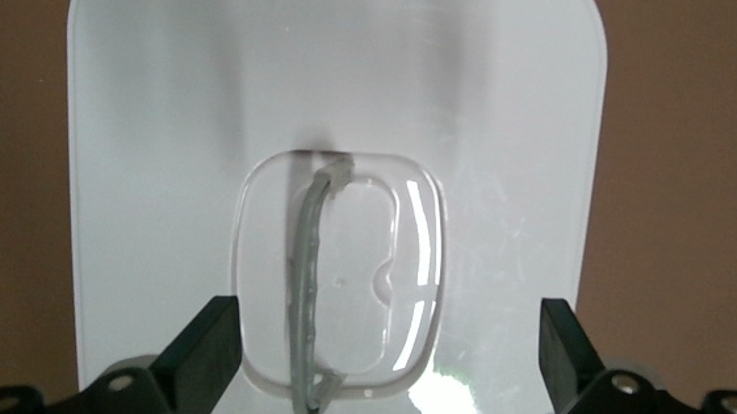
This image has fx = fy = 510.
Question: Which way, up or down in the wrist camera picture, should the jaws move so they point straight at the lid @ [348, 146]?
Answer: The answer is up.

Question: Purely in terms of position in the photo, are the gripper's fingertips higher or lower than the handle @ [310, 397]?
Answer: In the photo, the gripper's fingertips appear higher than the handle @ [310, 397].

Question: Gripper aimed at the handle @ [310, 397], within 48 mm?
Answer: No.

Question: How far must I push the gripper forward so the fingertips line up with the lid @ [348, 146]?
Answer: Estimated 67 mm.

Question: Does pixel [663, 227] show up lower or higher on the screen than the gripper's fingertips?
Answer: In the shot, pixel [663, 227] appears higher than the gripper's fingertips.

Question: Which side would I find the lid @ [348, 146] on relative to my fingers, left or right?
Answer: Confirmed: left.

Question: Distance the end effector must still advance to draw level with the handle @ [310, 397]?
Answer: 53 mm.

